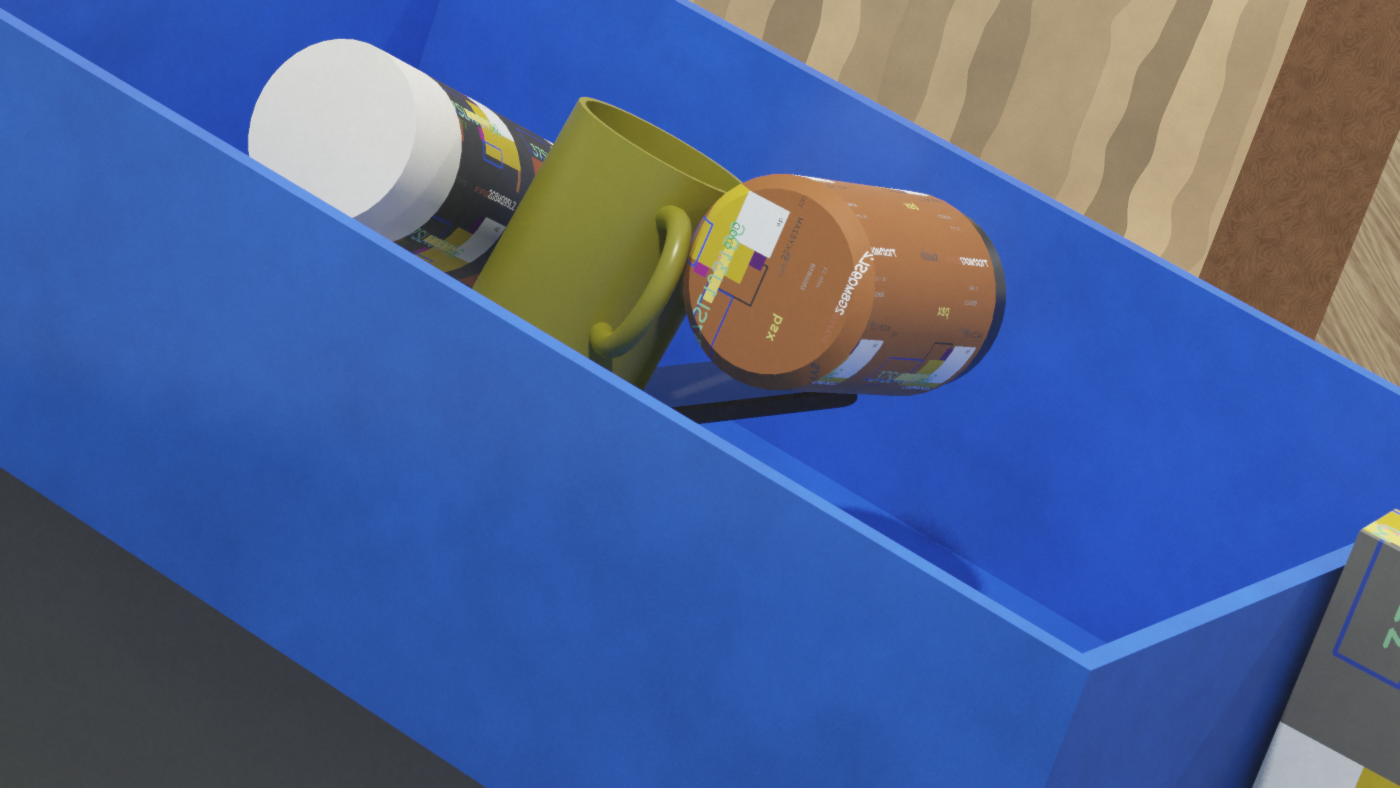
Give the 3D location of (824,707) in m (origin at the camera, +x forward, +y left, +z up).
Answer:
(1.616, -0.044, -0.111)

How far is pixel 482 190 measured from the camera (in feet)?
6.10

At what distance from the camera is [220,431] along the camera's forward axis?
1754 millimetres

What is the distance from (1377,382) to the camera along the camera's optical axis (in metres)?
1.91

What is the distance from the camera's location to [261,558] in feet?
5.75

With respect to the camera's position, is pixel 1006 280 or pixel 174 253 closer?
pixel 174 253

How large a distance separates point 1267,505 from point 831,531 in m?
0.40

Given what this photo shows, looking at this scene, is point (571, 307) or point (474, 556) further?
point (571, 307)

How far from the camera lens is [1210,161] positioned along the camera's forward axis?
2491 millimetres

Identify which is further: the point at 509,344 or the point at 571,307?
the point at 571,307

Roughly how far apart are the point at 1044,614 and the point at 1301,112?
1694 millimetres

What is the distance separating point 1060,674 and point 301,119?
44.0cm

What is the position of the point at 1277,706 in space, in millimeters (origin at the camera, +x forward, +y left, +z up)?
(1728, -219, -119)

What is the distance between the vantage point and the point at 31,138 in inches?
70.27

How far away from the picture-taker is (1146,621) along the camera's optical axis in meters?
1.99

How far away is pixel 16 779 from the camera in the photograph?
63.09 inches

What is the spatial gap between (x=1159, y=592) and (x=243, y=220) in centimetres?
47.7

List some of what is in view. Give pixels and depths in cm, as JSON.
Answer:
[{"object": "mug", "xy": [606, 239], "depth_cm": 181.2}]
